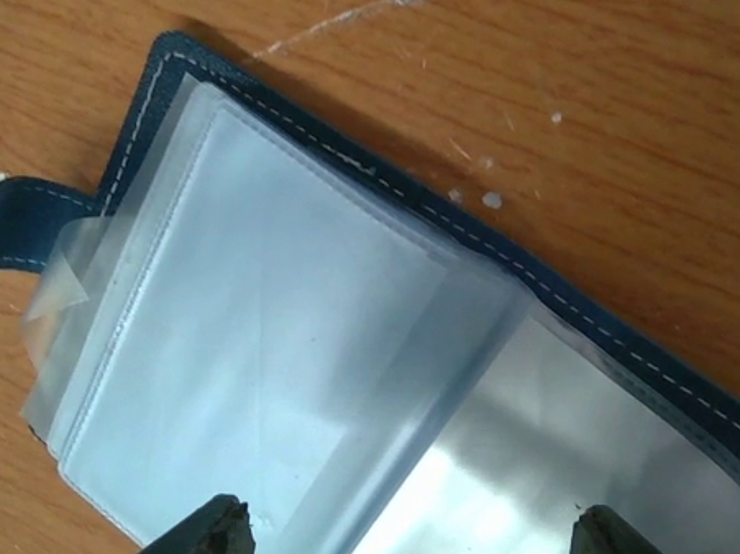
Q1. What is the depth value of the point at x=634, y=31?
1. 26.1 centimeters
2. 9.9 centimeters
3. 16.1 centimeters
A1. 2.

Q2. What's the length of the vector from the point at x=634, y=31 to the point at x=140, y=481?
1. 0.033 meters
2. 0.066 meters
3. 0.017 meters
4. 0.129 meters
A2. 4.

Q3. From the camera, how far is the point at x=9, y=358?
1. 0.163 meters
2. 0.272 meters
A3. 1.

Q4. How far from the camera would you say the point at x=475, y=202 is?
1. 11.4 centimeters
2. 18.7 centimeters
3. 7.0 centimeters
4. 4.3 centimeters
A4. 1.

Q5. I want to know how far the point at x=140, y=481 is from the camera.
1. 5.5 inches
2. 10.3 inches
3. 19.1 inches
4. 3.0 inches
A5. 1.

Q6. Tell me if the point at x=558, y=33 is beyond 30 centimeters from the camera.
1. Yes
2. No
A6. 2.

